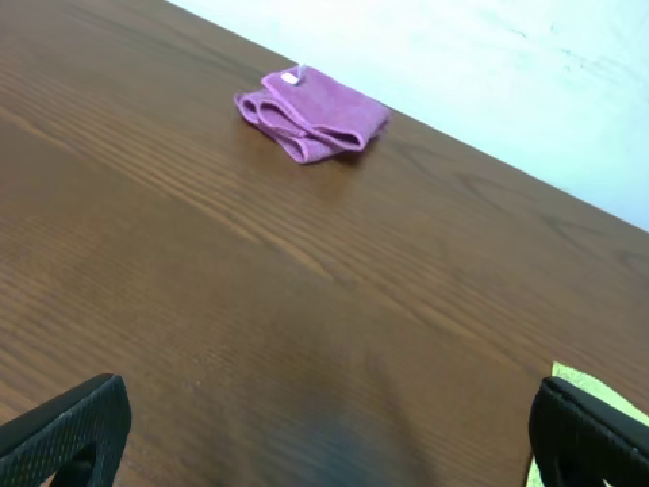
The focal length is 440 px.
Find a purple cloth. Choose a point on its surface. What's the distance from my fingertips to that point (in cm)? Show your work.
Where the fingertips would meet: at (321, 399), depth ~ 9.5 cm
Purple cloth: at (321, 119), depth ~ 42.7 cm
Ahead = object depth - fingertip depth = 42.7 - 9.5 = 33.2 cm
Right of the fingertips ~ -0.4 cm
Down from the fingertips ~ -15.5 cm
Distance = sqrt(ahead**2 + right**2 + down**2) = sqrt(33.2**2 + (-0.4)**2 + (-15.5)**2) = 36.6 cm
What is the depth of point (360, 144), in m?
0.424
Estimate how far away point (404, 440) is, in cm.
25.6
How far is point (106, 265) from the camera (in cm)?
27.4
